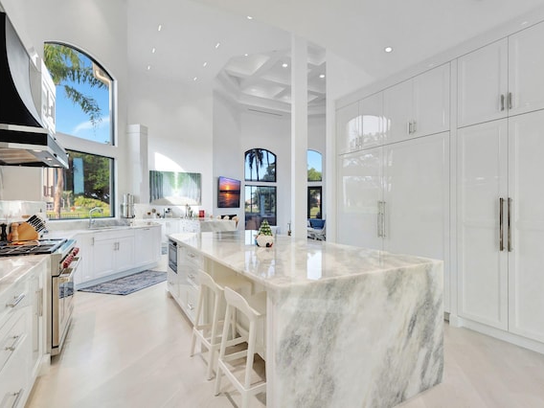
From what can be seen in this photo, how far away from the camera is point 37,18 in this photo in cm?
454

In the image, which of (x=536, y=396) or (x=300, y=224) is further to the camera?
(x=300, y=224)

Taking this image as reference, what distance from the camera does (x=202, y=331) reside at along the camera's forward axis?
8.98ft

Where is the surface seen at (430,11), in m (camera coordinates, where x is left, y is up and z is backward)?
(-1.47, 1.78, -2.78)

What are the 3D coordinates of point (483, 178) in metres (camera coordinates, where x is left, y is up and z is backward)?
(-2.03, 0.24, -2.88)

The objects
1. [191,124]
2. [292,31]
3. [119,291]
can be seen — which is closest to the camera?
[292,31]

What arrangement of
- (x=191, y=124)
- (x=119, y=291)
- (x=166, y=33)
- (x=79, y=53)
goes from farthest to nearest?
1. (x=191, y=124)
2. (x=166, y=33)
3. (x=79, y=53)
4. (x=119, y=291)

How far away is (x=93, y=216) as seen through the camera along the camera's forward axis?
19.1 ft

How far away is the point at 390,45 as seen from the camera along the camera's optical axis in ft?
10.6

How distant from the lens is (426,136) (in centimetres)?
336

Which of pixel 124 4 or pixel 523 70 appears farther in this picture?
pixel 124 4

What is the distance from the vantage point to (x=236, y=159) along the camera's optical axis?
10.8 meters

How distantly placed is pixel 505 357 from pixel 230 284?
7.68 ft

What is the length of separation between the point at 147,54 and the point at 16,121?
5.99 meters

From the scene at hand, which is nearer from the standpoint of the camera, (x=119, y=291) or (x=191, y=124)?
(x=119, y=291)

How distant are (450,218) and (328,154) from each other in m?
2.07

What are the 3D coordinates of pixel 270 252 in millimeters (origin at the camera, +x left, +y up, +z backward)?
(9, -381, -2403)

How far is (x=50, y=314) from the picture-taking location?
96.9 inches

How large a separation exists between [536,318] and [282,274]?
7.82ft

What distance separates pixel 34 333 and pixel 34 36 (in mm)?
4266

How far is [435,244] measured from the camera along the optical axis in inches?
130

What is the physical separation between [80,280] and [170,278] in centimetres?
148

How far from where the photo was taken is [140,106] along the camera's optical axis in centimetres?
831
